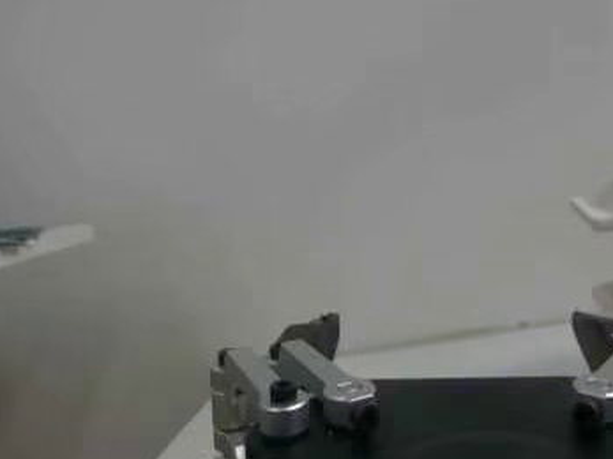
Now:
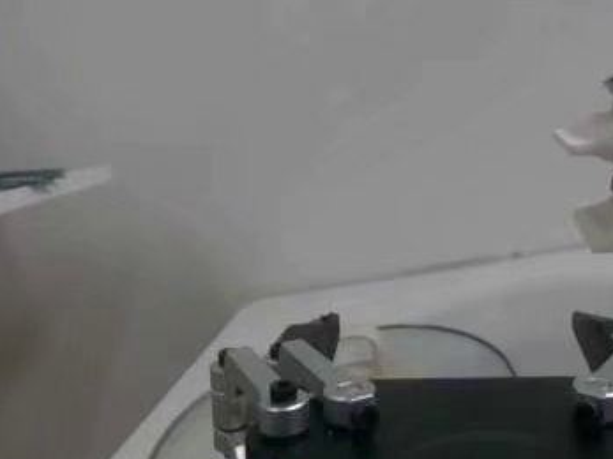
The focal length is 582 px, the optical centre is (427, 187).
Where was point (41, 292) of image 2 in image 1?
[12, 357]
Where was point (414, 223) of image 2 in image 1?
[412, 288]
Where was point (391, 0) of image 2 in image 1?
[391, 58]
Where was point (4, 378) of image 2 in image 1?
out of view
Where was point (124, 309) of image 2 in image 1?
[100, 377]
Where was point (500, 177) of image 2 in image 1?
[503, 240]
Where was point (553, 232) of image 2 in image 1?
[558, 298]
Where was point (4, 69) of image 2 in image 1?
out of view
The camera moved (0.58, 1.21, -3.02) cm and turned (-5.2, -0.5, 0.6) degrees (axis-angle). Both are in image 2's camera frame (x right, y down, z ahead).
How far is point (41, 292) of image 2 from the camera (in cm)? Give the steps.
In image 1: (12, 357)
Lens distortion: too large to triangulate
Depth by eye ≈ 77.4 cm
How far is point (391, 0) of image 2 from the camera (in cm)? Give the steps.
In image 1: (391, 58)
Lens distortion: small
With the camera's turn undone = (391, 58) rotated by (5.2, 0.5, -0.6) degrees = (394, 2)
Shift in x = 394 - 391 = 3 px, too small to triangulate
Depth by eye ≈ 67.8 cm
